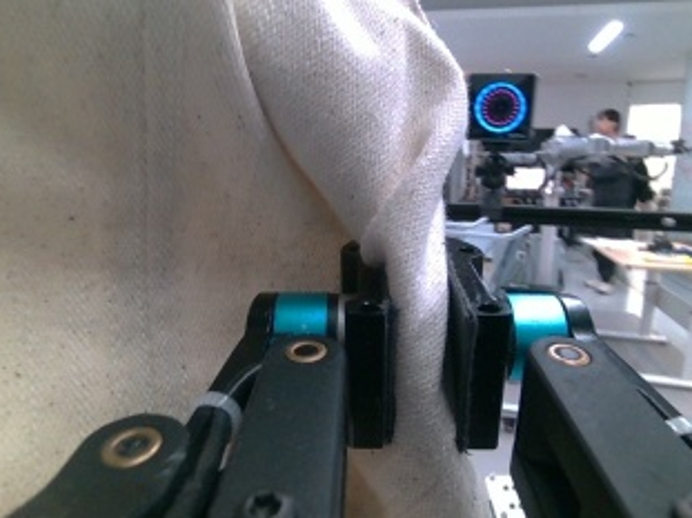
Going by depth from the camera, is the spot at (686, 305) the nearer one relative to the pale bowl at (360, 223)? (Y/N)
Not found
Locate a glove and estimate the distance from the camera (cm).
Not in this picture
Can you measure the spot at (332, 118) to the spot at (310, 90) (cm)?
0.7 centimeters
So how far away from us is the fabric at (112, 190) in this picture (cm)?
13.0 centimeters
